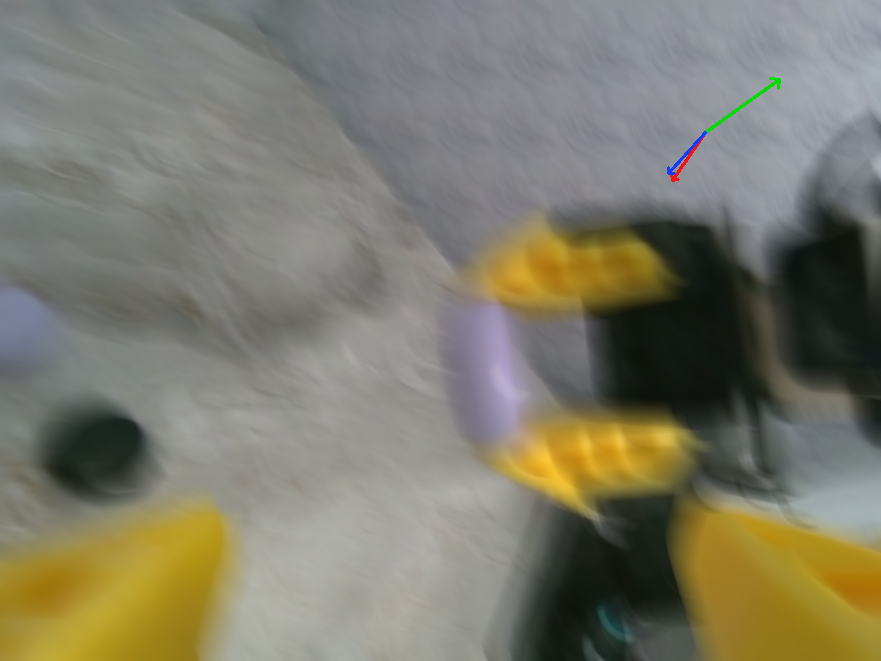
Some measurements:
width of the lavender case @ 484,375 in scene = 2.1 cm
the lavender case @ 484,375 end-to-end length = 4.6 cm
